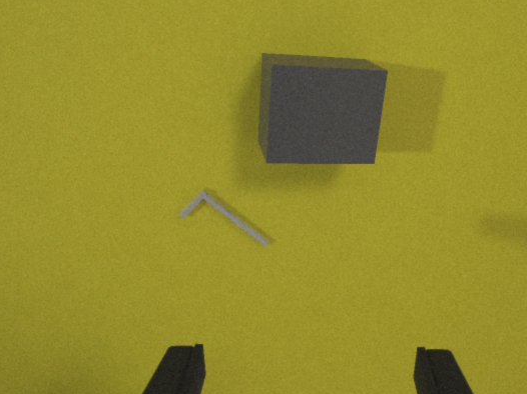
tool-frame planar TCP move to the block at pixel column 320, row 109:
3 mm right; 35 mm up
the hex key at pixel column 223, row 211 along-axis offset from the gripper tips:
84 mm
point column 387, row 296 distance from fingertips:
125 mm
